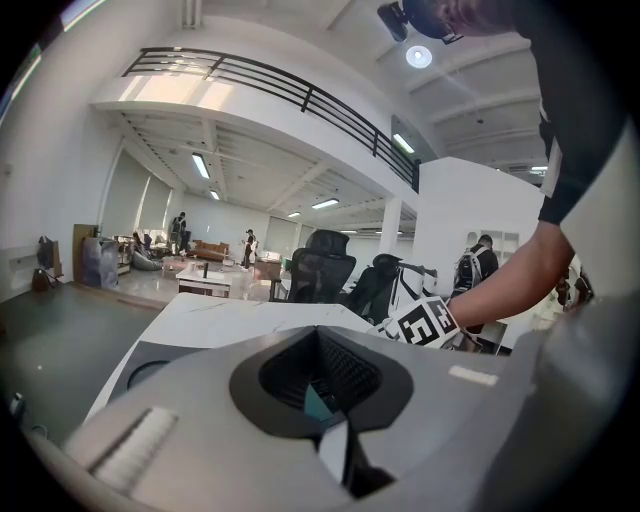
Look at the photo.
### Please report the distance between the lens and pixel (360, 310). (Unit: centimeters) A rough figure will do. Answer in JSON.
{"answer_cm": 142}

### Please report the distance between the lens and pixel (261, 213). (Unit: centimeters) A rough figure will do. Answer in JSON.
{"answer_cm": 539}

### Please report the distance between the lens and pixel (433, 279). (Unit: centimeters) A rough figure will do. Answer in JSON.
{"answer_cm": 223}

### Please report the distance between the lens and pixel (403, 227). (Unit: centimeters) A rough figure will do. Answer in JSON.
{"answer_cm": 505}

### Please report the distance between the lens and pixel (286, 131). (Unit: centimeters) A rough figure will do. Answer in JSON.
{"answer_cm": 159}

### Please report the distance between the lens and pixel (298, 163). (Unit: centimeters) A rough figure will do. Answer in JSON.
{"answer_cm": 271}

